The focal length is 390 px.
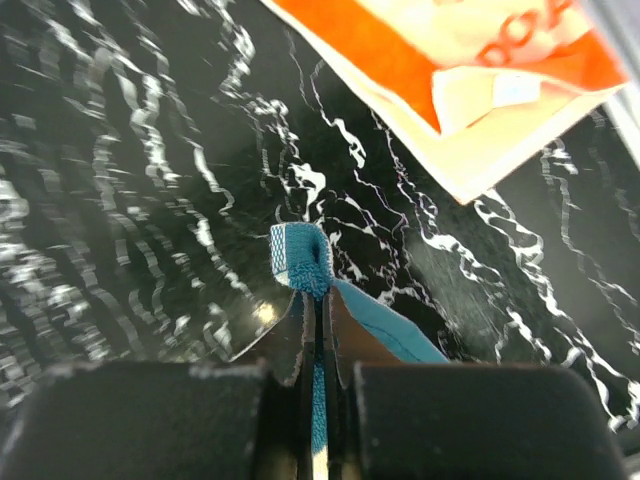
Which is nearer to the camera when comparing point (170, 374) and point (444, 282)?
point (170, 374)

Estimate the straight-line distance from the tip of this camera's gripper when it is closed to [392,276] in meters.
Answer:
0.24

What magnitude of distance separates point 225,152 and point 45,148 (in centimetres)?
21.3

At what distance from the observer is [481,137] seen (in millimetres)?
351

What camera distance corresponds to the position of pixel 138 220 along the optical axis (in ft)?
1.38

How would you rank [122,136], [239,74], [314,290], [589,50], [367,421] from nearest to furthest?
[367,421]
[314,290]
[589,50]
[239,74]
[122,136]

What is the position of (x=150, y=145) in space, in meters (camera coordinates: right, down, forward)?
(-0.183, -0.104, 0.410)

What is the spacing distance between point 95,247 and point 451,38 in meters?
0.42

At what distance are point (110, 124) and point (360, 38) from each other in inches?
10.83

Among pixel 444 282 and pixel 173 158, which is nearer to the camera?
pixel 444 282

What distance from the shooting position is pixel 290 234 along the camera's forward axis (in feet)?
0.47

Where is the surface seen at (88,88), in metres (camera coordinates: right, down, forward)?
(-0.253, -0.167, 0.416)

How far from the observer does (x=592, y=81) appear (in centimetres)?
31.4

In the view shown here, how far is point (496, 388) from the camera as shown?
33 millimetres

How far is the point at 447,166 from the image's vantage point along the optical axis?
1.177 feet

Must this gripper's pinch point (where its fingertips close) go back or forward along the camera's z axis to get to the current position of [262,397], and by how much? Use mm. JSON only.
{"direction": "back", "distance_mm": 111}

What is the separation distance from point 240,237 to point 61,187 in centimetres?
21.6

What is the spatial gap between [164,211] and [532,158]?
0.36m

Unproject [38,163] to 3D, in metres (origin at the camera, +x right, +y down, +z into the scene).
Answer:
(-0.320, -0.091, 0.434)

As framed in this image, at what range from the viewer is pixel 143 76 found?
0.40m

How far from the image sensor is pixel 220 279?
16.12 inches

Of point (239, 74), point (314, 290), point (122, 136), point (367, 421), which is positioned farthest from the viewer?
point (122, 136)

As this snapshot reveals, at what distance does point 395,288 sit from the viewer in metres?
0.38

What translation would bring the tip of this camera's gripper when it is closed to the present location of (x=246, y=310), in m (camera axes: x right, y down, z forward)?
(-0.079, 0.050, 0.259)

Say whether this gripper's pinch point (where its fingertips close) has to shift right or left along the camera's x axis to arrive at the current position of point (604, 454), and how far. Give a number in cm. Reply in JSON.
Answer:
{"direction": "right", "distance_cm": 2.3}

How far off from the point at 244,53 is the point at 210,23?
4.7 centimetres

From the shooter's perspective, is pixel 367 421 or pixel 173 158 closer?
pixel 367 421
